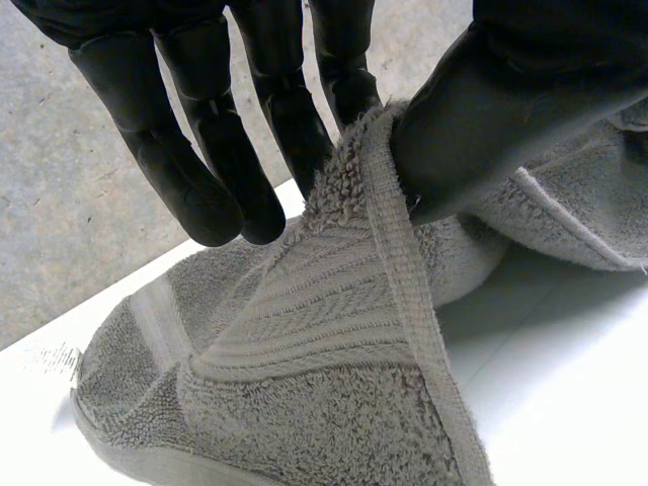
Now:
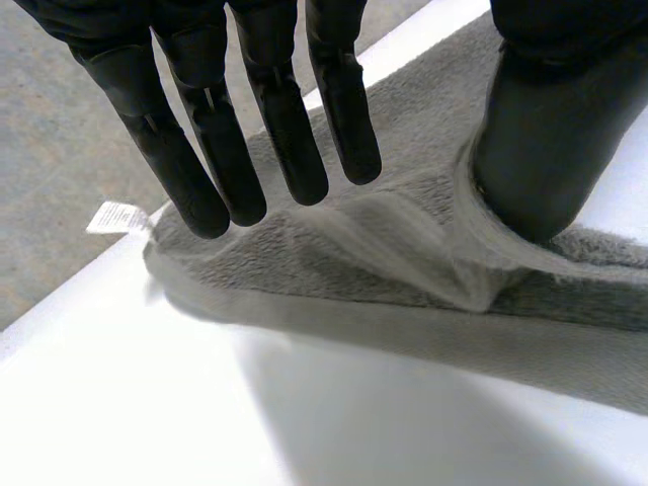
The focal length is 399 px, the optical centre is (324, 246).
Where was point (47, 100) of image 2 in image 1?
[3, 178]
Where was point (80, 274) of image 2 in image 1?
[0, 356]
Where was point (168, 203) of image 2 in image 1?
[113, 285]
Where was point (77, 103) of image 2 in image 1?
[35, 183]
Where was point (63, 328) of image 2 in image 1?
out of view
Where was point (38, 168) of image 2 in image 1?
out of view
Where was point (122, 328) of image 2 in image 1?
[36, 434]
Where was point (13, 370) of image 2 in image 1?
out of view
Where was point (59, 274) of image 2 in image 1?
out of view
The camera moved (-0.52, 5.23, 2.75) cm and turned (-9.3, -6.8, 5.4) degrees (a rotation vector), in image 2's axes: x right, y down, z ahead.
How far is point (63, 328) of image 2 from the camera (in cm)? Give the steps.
Match in image 1: out of view, so can't triangulate
Depth ≈ 46.0 cm
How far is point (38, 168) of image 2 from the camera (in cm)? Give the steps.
Match in image 1: out of view, so can't triangulate
Depth ≈ 52.4 cm
